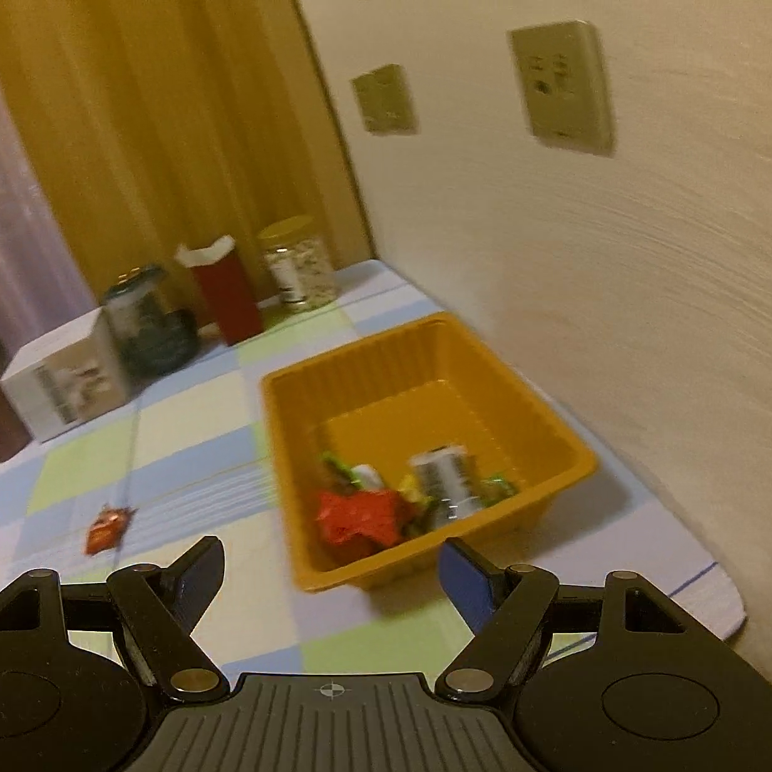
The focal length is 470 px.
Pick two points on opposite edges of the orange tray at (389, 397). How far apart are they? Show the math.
True span: about 21.6 cm
Edges: (279, 495), (540, 399)
Span in the image = sqrt((540 - 279)^2 + (495 - 399)^2) = 278 px
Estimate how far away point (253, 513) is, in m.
0.44
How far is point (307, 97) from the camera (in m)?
0.65
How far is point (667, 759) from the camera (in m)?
0.04
